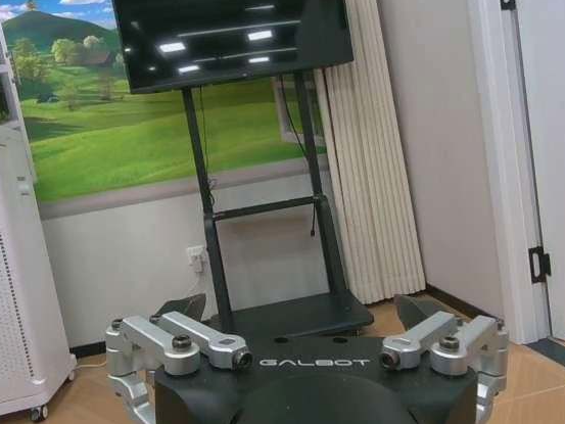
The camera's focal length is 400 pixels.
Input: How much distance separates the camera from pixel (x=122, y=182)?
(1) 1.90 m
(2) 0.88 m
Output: (1) 1.90 m
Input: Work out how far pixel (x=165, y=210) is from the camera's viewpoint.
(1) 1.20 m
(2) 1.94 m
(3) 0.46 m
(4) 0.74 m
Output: (2) 1.94 m
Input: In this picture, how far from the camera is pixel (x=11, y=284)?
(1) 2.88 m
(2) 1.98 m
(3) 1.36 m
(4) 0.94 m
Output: (3) 1.36 m
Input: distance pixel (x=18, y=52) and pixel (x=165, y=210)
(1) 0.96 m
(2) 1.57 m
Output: (1) 0.96 m
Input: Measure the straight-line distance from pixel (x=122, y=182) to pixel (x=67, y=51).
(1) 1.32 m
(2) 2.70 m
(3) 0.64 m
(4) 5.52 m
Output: (3) 0.64 m
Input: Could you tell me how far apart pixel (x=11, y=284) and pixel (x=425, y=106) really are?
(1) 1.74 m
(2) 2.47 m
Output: (1) 1.74 m
